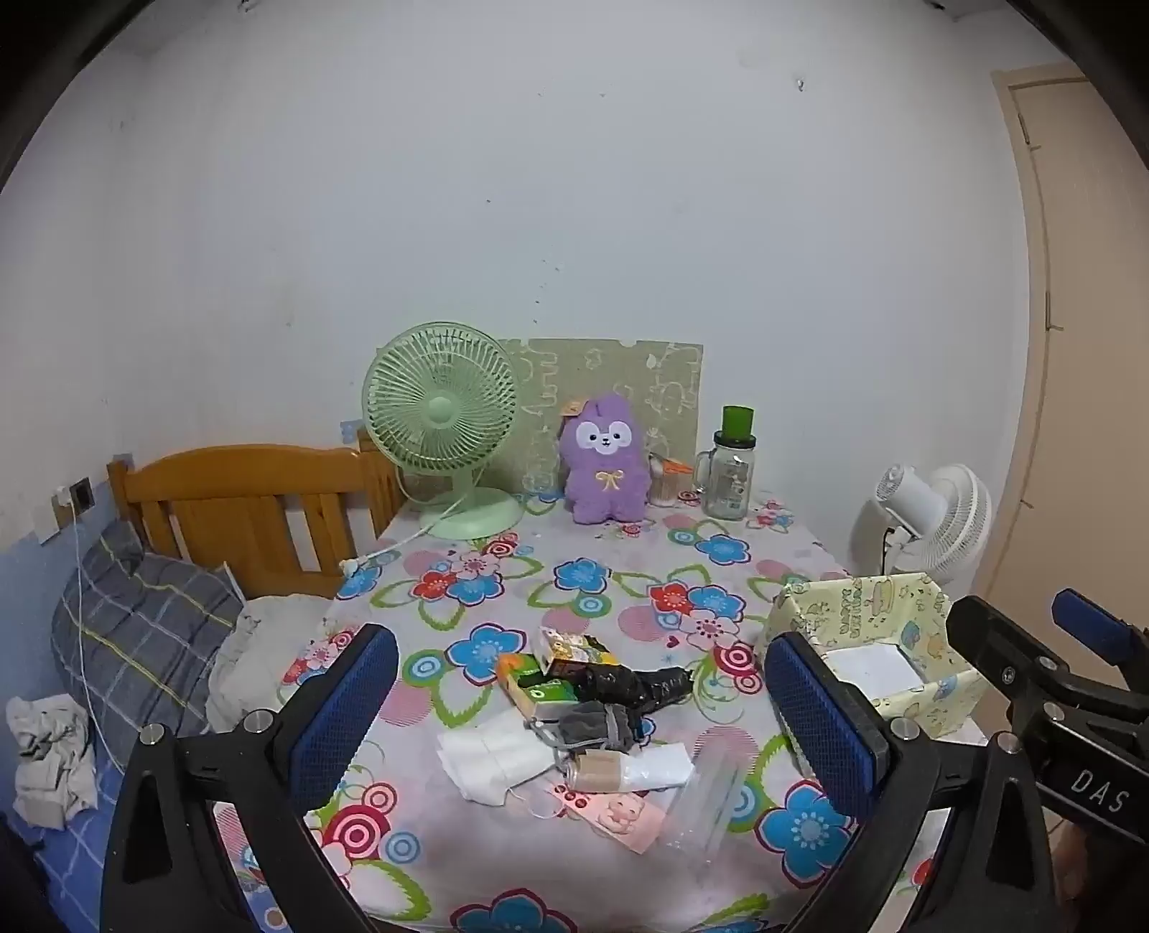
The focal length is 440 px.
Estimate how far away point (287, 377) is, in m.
0.72
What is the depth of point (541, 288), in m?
0.70
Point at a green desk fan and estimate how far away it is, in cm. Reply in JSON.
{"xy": [440, 393], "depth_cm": 53.8}
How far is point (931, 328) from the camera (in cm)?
73.5
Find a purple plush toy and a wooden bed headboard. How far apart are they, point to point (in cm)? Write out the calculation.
Purple plush toy: pixel (600, 442), depth: about 71.8 cm
Wooden bed headboard: pixel (225, 494), depth: about 75.7 cm
Offset across the image: about 83.2 cm
Depth offset = 75.7 - 71.8 = 3.9 cm
Distance = sqrt(offset across the image^2 + depth offset^2) = sqrt(83.2^2 + 3.9^2) = 83.3 cm
